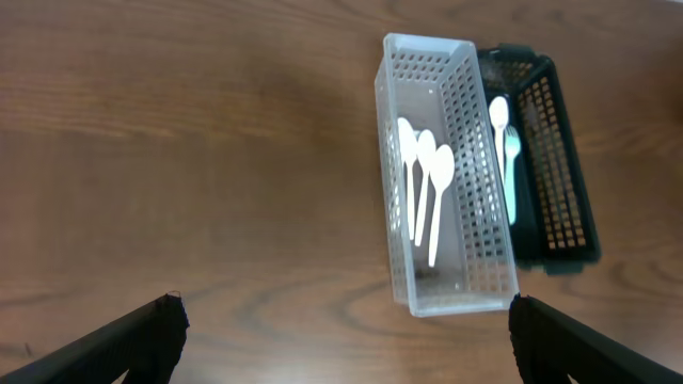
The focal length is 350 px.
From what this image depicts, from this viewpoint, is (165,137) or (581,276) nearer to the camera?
(165,137)

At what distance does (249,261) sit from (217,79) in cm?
24.9

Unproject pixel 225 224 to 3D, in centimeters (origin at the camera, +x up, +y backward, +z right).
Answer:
(-3.9, -42.2, -14.4)

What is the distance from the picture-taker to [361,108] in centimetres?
50.2

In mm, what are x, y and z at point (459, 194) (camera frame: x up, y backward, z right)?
(-3, -478, 159)

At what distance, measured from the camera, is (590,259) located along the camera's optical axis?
41.0 centimetres

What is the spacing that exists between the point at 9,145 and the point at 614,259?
0.823 meters

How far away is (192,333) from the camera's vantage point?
383mm

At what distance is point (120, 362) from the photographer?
7.1 cm

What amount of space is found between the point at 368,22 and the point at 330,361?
48.9 centimetres

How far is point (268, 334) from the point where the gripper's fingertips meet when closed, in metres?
0.341

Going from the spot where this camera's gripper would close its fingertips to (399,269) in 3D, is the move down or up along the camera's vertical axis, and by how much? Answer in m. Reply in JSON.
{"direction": "down", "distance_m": 0.056}

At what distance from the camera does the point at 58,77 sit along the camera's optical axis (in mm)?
427

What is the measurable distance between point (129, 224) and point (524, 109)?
56.5 cm

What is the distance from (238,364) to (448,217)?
322 millimetres

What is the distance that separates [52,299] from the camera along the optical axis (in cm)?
36.5

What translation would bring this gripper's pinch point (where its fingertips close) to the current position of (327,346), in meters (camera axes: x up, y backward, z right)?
(-0.148, -0.313, -0.019)

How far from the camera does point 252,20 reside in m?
0.503

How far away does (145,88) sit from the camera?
1.463 feet

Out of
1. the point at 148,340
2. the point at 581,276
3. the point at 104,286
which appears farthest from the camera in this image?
the point at 581,276

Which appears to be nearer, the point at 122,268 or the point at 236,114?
the point at 122,268

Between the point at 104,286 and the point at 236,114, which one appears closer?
the point at 104,286

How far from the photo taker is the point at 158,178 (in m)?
0.420

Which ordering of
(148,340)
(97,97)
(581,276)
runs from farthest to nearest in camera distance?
(581,276) → (97,97) → (148,340)

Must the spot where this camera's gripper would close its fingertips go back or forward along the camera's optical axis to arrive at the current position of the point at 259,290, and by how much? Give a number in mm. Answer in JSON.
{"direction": "forward", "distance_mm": 314}

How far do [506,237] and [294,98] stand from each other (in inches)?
12.81

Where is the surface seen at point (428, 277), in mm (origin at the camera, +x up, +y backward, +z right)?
(-112, -453, 110)
